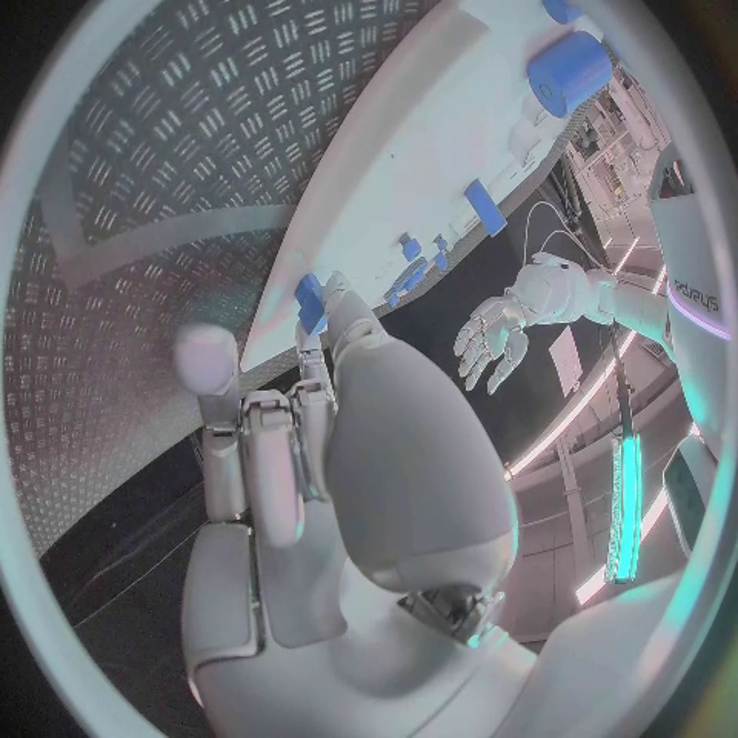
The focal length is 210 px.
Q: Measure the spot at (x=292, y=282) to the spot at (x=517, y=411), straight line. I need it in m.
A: Around 1.359 m.
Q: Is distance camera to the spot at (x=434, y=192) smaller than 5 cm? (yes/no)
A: No
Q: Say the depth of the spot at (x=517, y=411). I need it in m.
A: Approximately 1.033 m.
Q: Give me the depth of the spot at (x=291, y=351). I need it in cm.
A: It's about 24.3 cm away.
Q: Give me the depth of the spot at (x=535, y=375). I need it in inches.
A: Its depth is about 38.3 in.
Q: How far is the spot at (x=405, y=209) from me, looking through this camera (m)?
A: Approximately 0.108 m.
